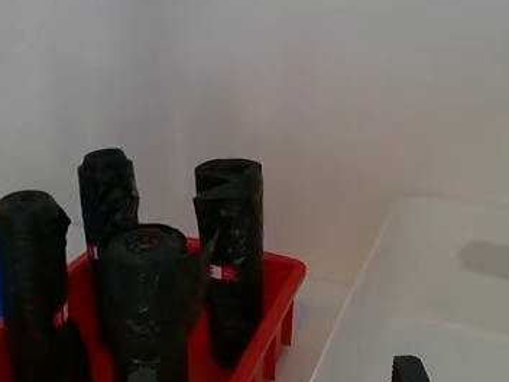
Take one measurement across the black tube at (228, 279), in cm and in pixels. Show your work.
True span ≈ 16.0 cm
Edges: (228, 159), (228, 366)
Apparent span = 366 − 159 = 207 px
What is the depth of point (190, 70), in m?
0.542
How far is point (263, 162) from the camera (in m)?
0.553
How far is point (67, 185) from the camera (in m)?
0.652
